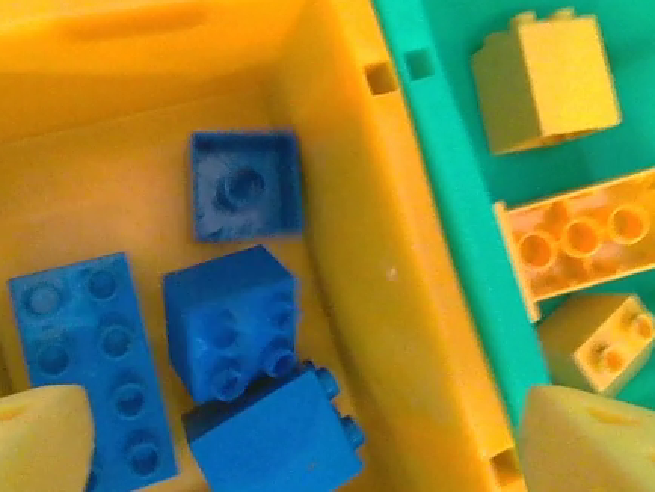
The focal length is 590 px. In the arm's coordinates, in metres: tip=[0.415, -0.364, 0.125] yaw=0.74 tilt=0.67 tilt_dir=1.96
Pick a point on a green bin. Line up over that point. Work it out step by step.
Green bin: pixel (448, 181)
Going straight down, the gripper lands at: (238, 371)
Error right in the image ≈ 0.038 m
Error up in the image ≈ 0.044 m
Image right, in the arm's axes = (cos(yaw), sin(yaw)) = (cos(0.74), sin(0.74)) = (0.738, 0.674)
Image up, in the arm's axes = (-sin(yaw), cos(yaw)) = (-0.674, 0.738)
Move = error right * image right + error up * image up = 0.038 * (0.738, 0.674) + 0.044 * (-0.674, 0.738) = (-0.002, 0.058) m
New position = tip + move = (0.415, -0.364) + (-0.002, 0.058) = (0.413, -0.306) m
Length of the move = sqrt((-0.002)^2 + 0.058^2) = 0.058 m
Lined up before moving (within 0.02 m)? 0.058 >= 0.02, so no
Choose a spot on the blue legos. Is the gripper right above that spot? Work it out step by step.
Blue legos: pixel (237, 325)
Going straight down, the gripper lands at: (238, 371)
Error right in the image ≈ -0.001 m
Error up in the image ≈ 0.011 m
Image right, in the arm's axes = (cos(yaw), sin(yaw)) = (cos(0.74), sin(0.74)) = (0.738, 0.674)
Image up, in the arm's axes = (-sin(yaw), cos(yaw)) = (-0.674, 0.738)
Move = error right * image right + error up * image up = -0.001 * (0.738, 0.674) + 0.011 * (-0.674, 0.738) = (-0.008, 0.007) m
New position = tip + move = (0.415, -0.364) + (-0.008, 0.007) = (0.407, -0.357) m
Length of the move = sqrt((-0.008)^2 + 0.007^2) = 0.011 m
Lined up (within 0.02 m)? 0.011 < 0.02, so yes
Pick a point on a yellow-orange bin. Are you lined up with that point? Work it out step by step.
Yellow-orange bin: pixel (109, 30)
Going straight down, the gripper lands at: (238, 371)
Error right in the image ≈ -0.035 m
Error up in the image ≈ 0.076 m
Image right, in the arm's axes = (cos(yaw), sin(yaw)) = (cos(0.74), sin(0.74)) = (0.738, 0.674)
Image up, in the arm's axes = (-sin(yaw), cos(yaw)) = (-0.674, 0.738)
Move = error right * image right + error up * image up = -0.035 * (0.738, 0.674) + 0.076 * (-0.674, 0.738) = (-0.077, 0.032) m
New position = tip + move = (0.415, -0.364) + (-0.077, 0.032) = (0.338, -0.332) m
Length of the move = sqrt((-0.077)^2 + 0.032^2) = 0.083 m
Lined up (within 0.02 m)? 0.083 >= 0.02, so no
